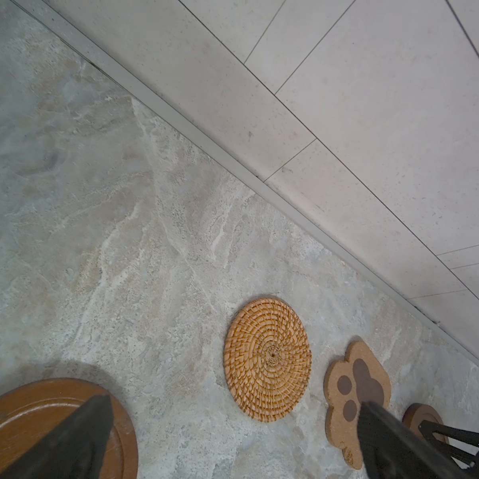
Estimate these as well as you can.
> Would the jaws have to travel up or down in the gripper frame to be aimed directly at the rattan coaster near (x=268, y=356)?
Down
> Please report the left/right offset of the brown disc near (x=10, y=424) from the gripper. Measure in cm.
Left 13.1 cm
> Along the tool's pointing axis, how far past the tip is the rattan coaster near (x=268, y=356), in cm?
13.4 cm
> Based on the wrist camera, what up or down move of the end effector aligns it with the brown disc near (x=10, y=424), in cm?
Down 6.5 cm
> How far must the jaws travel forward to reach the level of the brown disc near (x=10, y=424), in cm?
3.9 cm
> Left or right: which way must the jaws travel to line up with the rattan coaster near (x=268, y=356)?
Right
